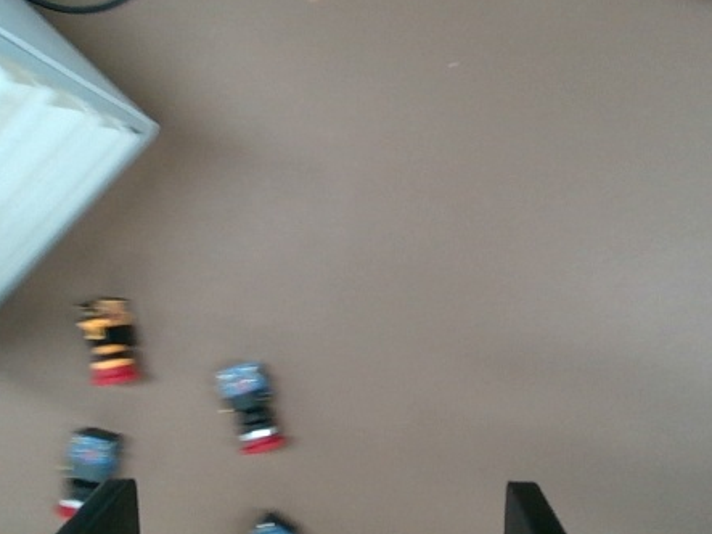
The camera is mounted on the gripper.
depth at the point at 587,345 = 54.8 cm
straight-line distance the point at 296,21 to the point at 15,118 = 26.3 cm
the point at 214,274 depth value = 57.2 cm
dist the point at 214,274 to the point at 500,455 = 30.6 cm
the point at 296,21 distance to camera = 57.0 cm
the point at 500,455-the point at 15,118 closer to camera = the point at 15,118
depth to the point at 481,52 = 55.8 cm
